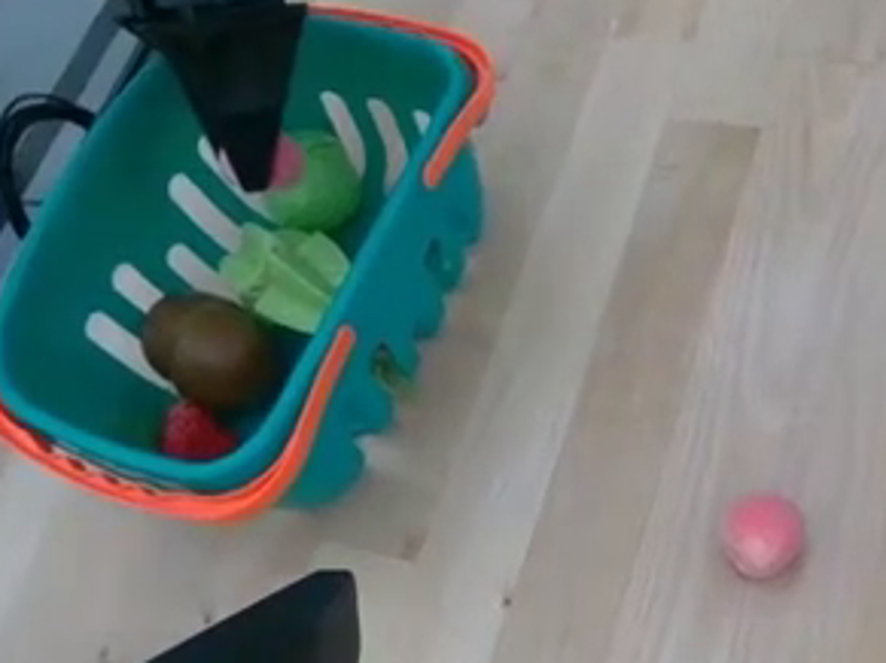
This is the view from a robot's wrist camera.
depth check: the small red ball located at (762, 518) vs the green ball located at (315, 202), which is farther
Answer:
The green ball.
Any idea how wide the small red ball located at (762, 518) is?
Answer:
About 30 mm.
Give the 3D distance separating the small red ball located at (762, 518) and the green ball located at (315, 202).
Answer:
About 265 mm.
